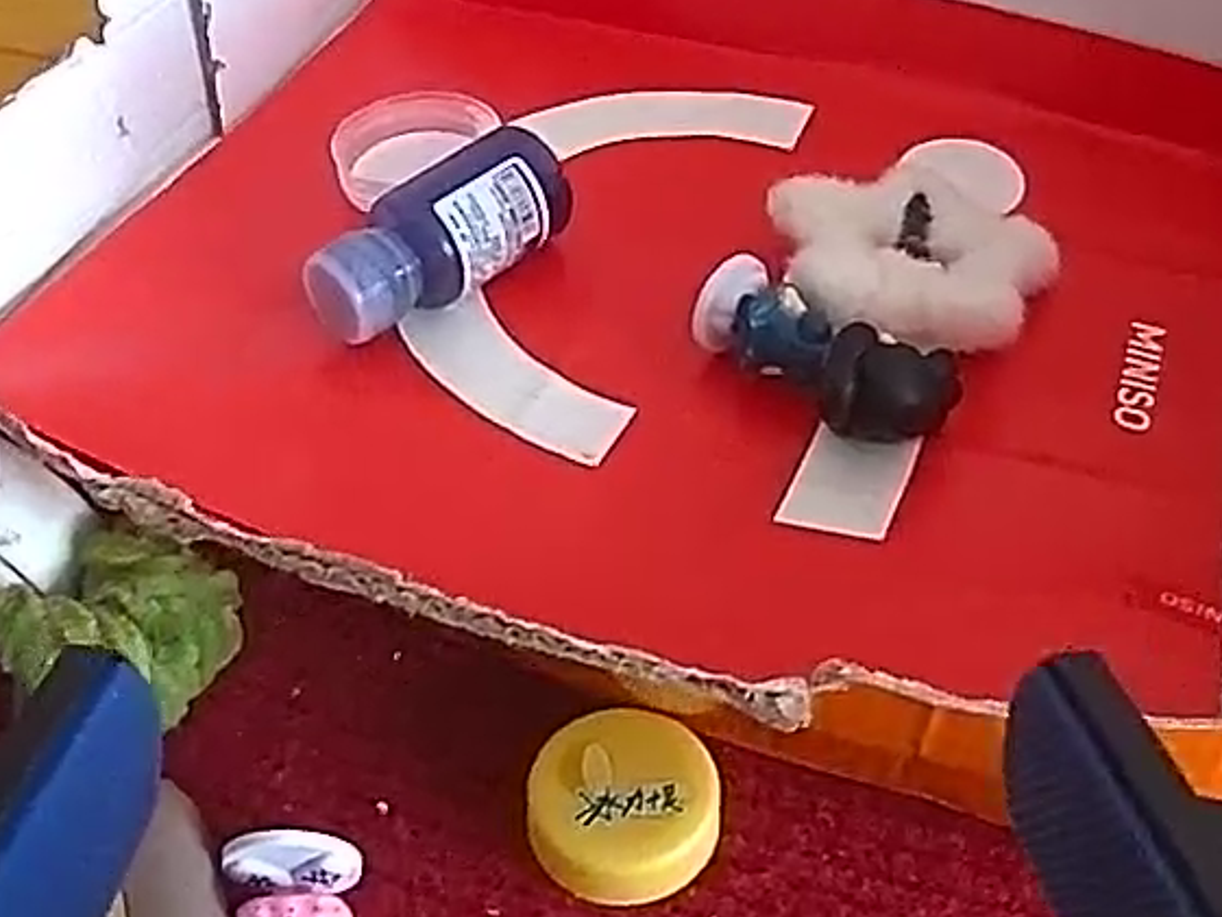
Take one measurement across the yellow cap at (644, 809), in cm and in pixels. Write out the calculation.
Real span ~ 2.9 cm
Edge pixels: (526, 809), (722, 809)
Span in pixels = 722 - 526 = 196 px
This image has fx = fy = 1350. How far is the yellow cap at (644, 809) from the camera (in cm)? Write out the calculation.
Distance from the camera = focal length * real span / span in pixels = 1350 * 2.9 / 196 = 20.0 cm
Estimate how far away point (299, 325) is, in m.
0.281
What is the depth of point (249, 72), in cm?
35.0
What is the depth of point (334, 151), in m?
0.322
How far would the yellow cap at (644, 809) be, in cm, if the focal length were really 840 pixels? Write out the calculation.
Distance from the camera = focal length * real span / span in pixels = 840 * 2.9 / 196 = 12.4 cm
